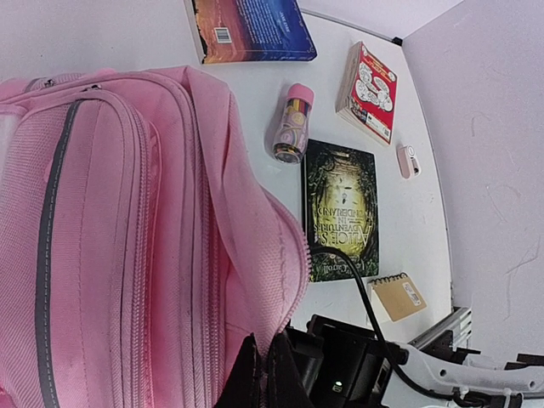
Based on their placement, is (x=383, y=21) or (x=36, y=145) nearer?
(x=36, y=145)

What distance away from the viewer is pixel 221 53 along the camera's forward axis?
38.7 cm

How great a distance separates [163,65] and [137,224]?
1.034 ft

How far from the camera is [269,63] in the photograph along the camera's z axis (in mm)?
451

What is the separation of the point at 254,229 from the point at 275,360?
43 millimetres

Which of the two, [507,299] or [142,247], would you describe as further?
[507,299]

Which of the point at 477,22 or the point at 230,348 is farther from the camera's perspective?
the point at 477,22

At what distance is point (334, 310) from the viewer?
430 mm

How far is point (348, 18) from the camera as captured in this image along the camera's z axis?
0.574 meters

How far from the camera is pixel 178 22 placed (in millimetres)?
390

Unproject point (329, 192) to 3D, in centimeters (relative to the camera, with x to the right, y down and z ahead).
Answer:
(10.1, -1.1, 44.0)

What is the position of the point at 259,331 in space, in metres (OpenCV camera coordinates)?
(-0.001, 0.041, 0.083)

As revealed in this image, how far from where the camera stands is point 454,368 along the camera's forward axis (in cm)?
16.7

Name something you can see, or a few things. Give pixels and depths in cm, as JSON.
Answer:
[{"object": "bag", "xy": [111, 238], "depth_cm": 14.3}]

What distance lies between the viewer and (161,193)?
15.0cm

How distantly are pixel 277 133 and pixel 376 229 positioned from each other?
0.792ft

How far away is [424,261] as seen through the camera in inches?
21.50

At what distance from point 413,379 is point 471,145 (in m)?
0.595
